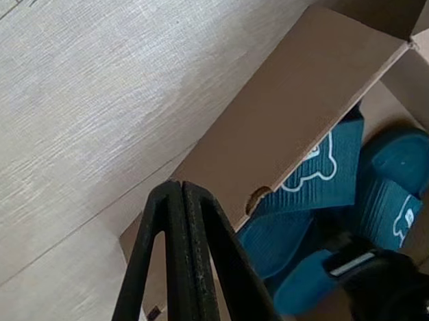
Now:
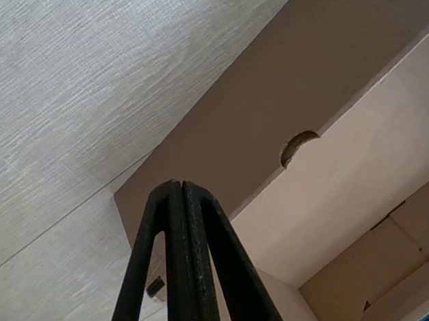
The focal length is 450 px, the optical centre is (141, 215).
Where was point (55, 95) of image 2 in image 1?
[68, 127]
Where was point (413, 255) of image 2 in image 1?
hidden
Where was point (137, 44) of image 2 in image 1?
[138, 86]
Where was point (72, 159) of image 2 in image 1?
[80, 182]
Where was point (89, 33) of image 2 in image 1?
[98, 77]
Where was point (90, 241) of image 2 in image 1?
[92, 257]
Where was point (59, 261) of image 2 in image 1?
[64, 275]
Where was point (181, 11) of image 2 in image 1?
[175, 61]
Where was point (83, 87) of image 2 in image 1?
[92, 121]
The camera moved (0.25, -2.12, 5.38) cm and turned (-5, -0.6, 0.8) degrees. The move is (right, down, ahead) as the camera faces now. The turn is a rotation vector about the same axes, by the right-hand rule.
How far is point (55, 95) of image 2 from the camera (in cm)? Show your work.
In image 1: (68, 127)
Lens distortion: small
With the camera's turn undone = (68, 127) rotated by (5, 0.6, -0.8) degrees = (70, 87)
Disparity in x = 70 - 55 = 15 px
Pixels from centre = 70 - 141 = -71 px
Depth = (focal length * move right - pixels from centre * move ahead) / disparity = (450 * 0.25 - (-71) * 5.38) / 15 = (112.5 - (-381.98)) / 15 = 494.48 / 15 = 33.0 cm
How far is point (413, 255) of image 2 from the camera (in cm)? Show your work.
In image 1: hidden, so can't triangulate
Depth: about 47.0 cm
